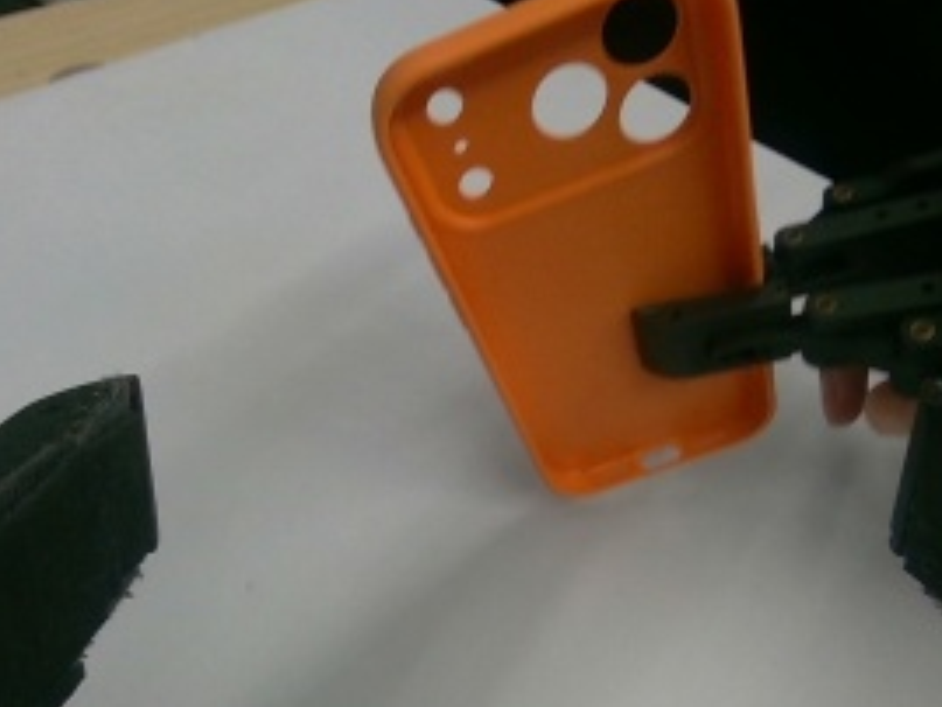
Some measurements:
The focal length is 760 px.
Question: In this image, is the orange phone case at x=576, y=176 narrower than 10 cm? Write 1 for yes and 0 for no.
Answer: 1

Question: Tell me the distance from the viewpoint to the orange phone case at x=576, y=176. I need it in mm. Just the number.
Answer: 178

